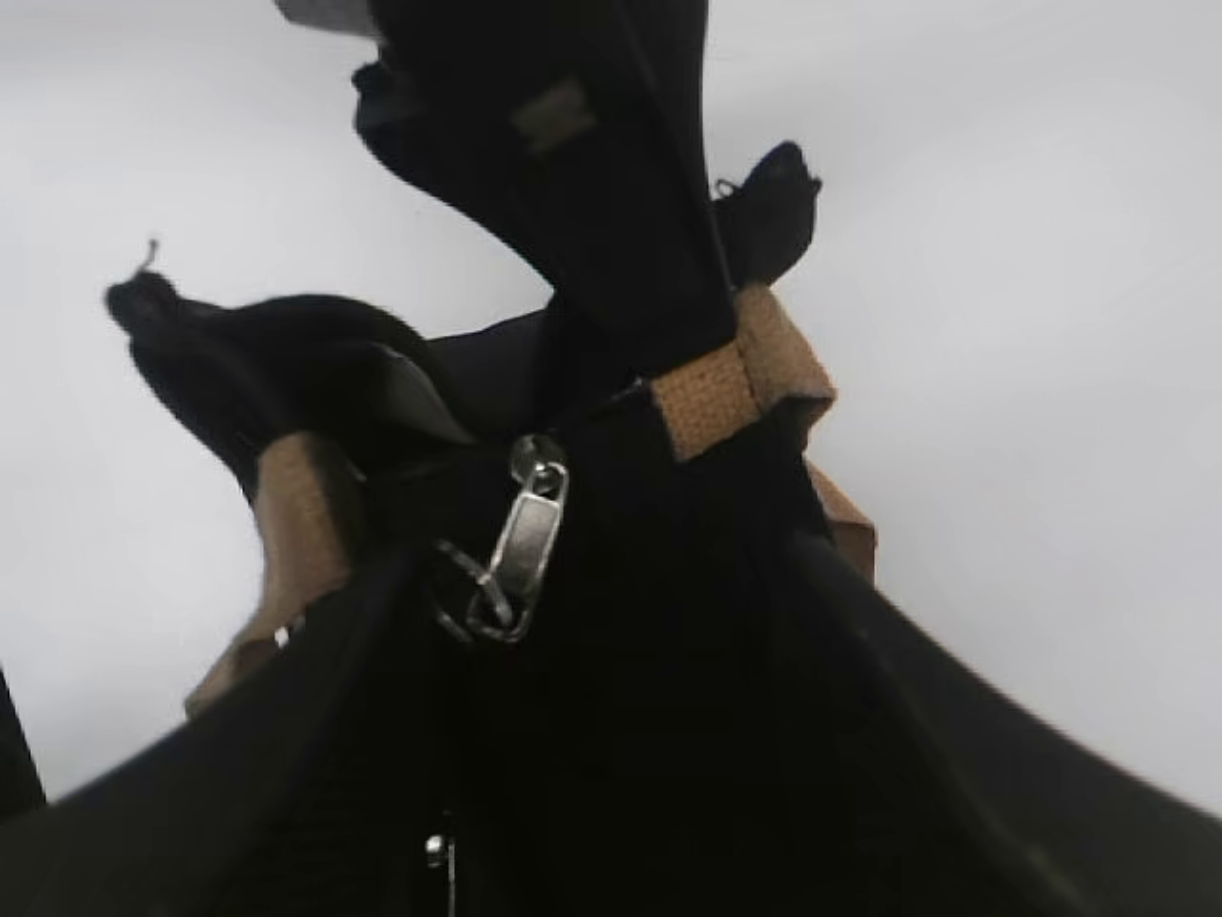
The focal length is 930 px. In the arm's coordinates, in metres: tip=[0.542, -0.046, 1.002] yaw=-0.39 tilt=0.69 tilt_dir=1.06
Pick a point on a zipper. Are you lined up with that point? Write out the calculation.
Zipper: pixel (526, 535)
Spot straight below the gripper: (585, 629)
Offset right in the image ≈ -0.010 m
Offset up in the image ≈ 0.014 m
Image right, in the arm's axes = (cos(yaw), sin(yaw)) = (cos(-0.39), sin(-0.39)) = (0.925, -0.380)
Image up, in the arm's axes = (-sin(yaw), cos(yaw)) = (0.380, 0.925)
Move = offset right · image right + offset up · image up = -0.010 · (0.925, -0.380) + 0.014 · (0.380, 0.925) = (-0.004, 0.017) m
Goal = tip + move = (0.542, -0.046) + (-0.004, 0.017) = (0.538, -0.029) m
Distance to move = √((-0.004)² + 0.017²) = 0.017 m
Lined up (within 0.02 m)? 0.017 < 0.02, so yes
